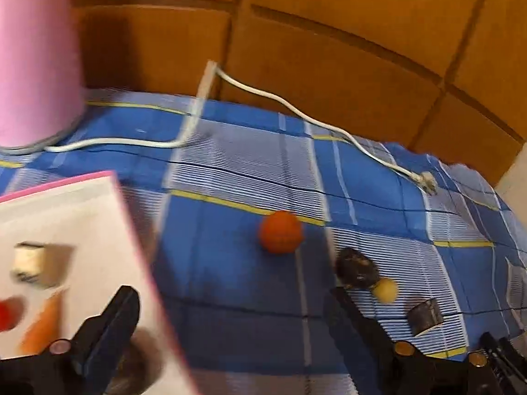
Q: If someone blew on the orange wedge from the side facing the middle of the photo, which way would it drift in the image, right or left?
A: left
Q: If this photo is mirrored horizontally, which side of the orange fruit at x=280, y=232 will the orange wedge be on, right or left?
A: right
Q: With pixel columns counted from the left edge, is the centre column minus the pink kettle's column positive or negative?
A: positive
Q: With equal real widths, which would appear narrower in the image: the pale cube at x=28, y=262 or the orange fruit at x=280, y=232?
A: the orange fruit
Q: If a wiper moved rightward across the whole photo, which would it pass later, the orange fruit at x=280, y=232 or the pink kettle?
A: the orange fruit
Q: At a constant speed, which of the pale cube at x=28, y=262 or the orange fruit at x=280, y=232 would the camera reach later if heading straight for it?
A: the orange fruit
